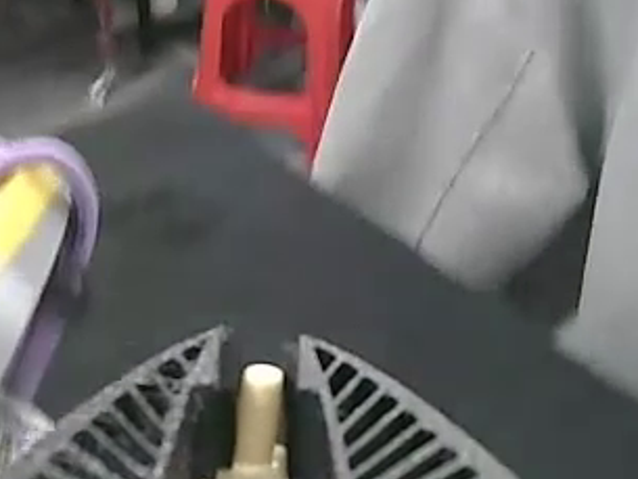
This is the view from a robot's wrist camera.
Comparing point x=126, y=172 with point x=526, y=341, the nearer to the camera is point x=526, y=341.
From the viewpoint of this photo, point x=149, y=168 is 68.2 cm away.
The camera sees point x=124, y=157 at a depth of 69.0 cm.
